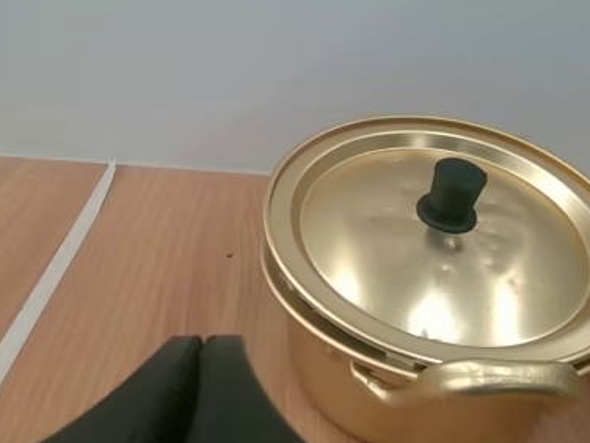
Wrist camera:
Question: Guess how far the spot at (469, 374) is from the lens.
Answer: Roughly 7.6 in

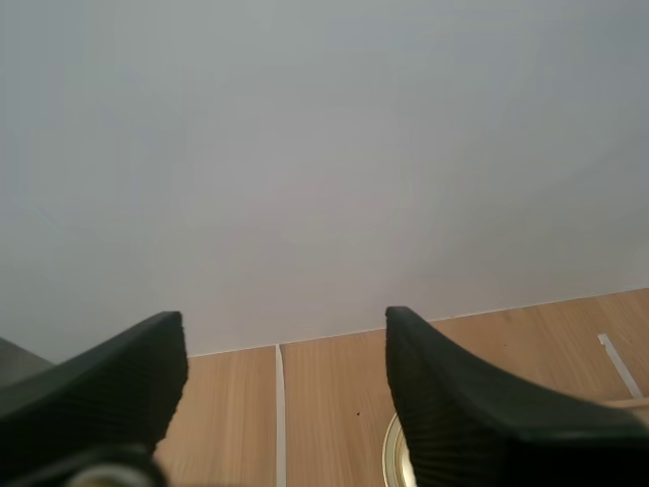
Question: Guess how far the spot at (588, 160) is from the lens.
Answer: Roughly 14.2 in

